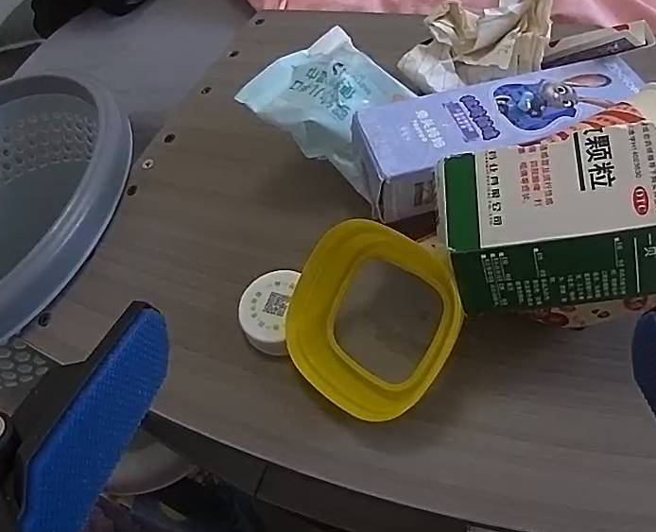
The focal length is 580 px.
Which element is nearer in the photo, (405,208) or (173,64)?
(405,208)

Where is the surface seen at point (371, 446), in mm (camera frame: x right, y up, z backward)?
(15, -73, -225)

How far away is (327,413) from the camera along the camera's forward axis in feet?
0.778

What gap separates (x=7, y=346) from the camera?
315 mm

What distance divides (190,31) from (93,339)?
553 mm

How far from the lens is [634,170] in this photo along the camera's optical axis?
168mm

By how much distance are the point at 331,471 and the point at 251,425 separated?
1.59 inches

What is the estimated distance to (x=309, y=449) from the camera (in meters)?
0.230

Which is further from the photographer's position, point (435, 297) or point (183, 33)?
point (183, 33)

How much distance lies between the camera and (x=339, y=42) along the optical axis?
30.3cm

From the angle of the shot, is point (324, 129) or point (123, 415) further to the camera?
point (324, 129)

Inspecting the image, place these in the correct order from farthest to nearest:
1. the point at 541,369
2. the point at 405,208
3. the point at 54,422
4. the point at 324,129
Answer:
the point at 324,129 → the point at 405,208 → the point at 541,369 → the point at 54,422

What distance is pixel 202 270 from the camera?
0.296 meters

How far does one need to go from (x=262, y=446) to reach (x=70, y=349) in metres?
0.122

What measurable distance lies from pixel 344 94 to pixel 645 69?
0.622 feet

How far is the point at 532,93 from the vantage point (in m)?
0.253

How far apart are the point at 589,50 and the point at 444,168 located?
0.139 meters

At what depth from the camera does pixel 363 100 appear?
0.277 m

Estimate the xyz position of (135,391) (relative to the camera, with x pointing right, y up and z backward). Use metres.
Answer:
(-0.036, -0.025, -0.104)

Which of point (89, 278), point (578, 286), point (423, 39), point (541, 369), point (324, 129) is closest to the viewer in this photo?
point (578, 286)

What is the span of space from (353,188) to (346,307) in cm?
6.0

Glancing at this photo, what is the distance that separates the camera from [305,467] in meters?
0.226

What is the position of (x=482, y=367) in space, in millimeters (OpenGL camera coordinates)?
(62, -43, -231)
